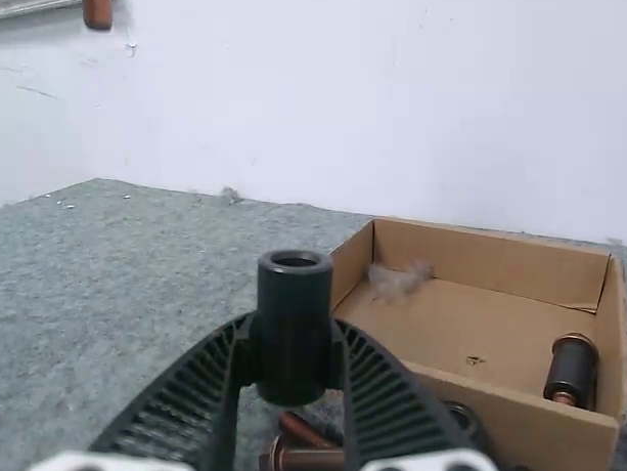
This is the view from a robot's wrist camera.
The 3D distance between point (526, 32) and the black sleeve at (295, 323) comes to 0.356 m.
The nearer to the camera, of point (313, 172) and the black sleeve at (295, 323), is the black sleeve at (295, 323).
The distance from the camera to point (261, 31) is 0.477 m.
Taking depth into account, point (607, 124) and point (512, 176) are 0.080 m apart.
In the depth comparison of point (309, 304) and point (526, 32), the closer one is point (309, 304).
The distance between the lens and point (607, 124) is 0.358 m.
